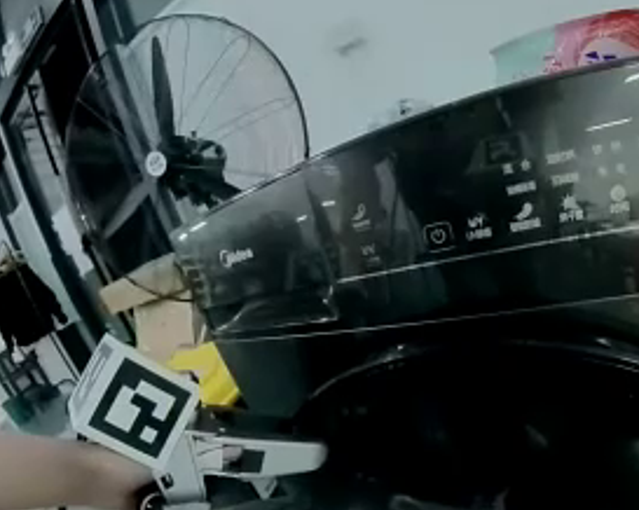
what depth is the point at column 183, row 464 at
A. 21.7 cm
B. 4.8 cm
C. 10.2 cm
A
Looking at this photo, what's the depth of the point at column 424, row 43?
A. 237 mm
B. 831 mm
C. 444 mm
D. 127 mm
B
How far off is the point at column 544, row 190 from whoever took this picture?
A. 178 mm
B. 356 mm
A
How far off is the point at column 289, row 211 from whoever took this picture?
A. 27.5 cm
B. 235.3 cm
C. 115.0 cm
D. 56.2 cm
A
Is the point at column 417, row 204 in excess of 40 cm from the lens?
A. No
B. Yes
A
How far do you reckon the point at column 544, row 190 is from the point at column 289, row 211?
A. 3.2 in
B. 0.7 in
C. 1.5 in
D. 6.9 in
D
